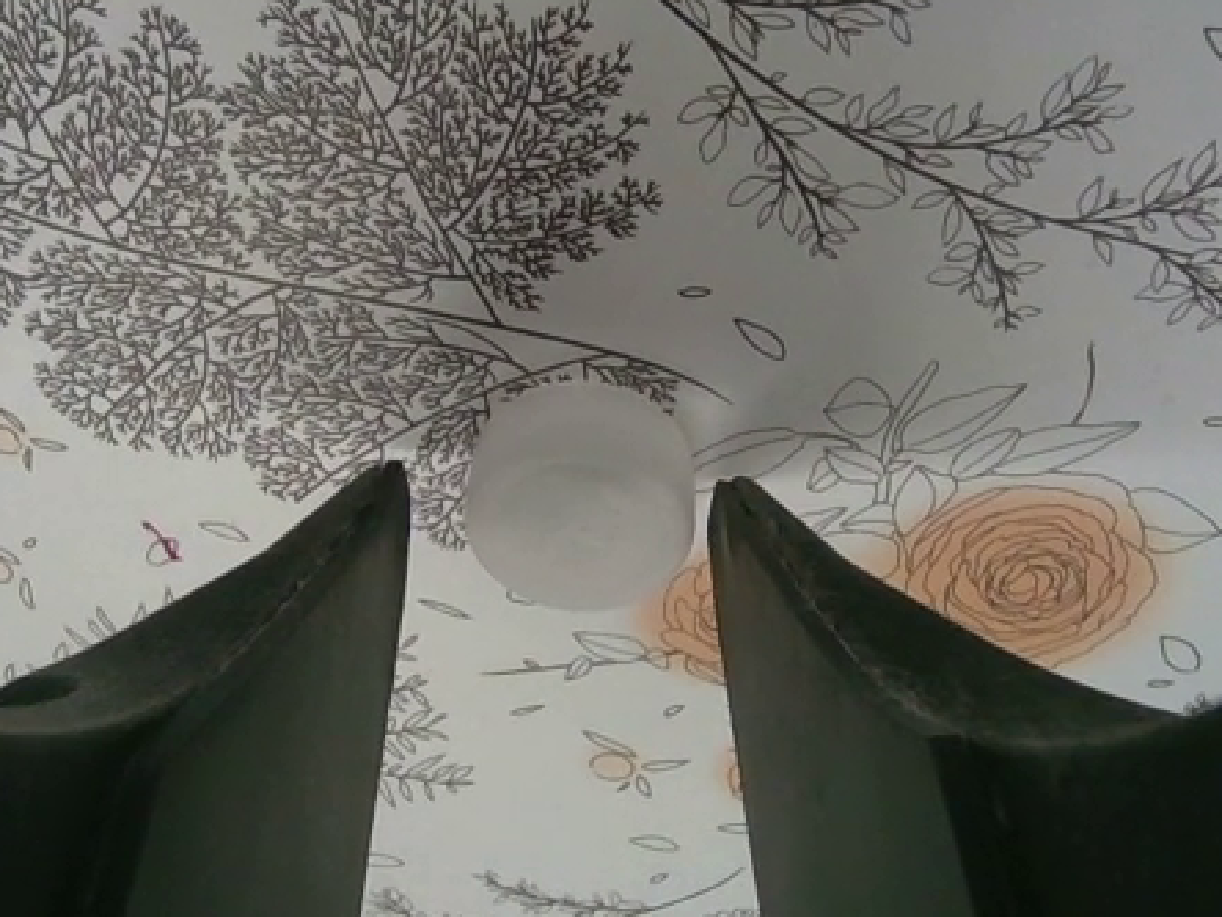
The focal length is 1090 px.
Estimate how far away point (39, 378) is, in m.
0.16
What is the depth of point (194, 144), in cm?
13.5
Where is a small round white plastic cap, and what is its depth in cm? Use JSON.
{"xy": [579, 483], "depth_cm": 14.2}
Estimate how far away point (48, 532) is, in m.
0.17
